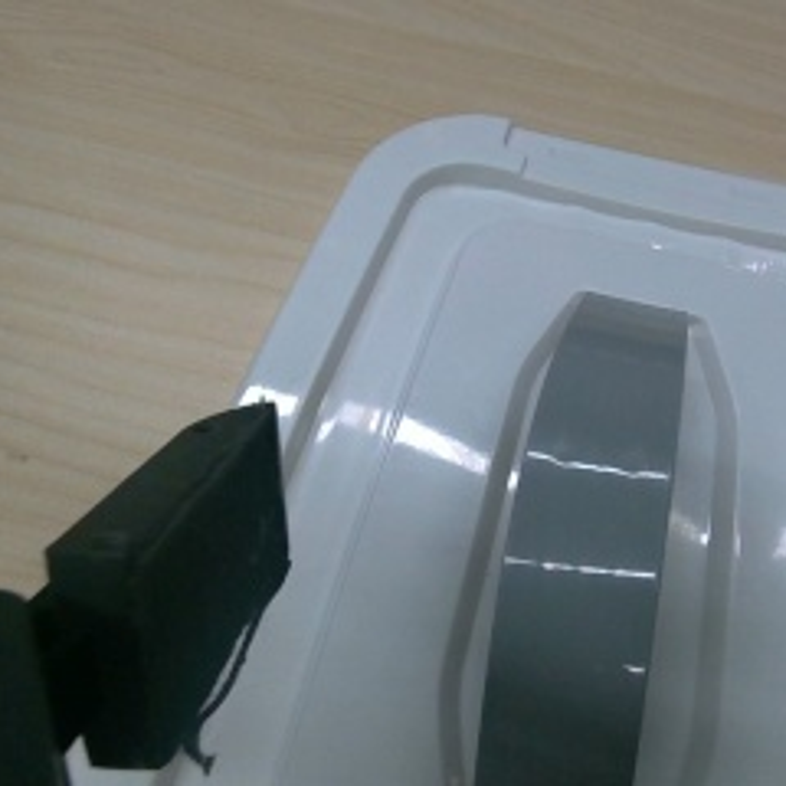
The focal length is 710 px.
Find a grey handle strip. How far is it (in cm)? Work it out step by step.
Pixel: (591, 502)
Endpoints: (508, 536), (661, 556)
Size in pixels = √((661 - 508)² + (556 - 536)²) = 154 px
Actual size ≈ 2.3 cm
Distance = focal length × actual size / size in pixels = 710 × 2.3 / 154 = 10.6 cm
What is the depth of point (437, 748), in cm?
13.6
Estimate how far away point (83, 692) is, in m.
0.064
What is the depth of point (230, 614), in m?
0.080
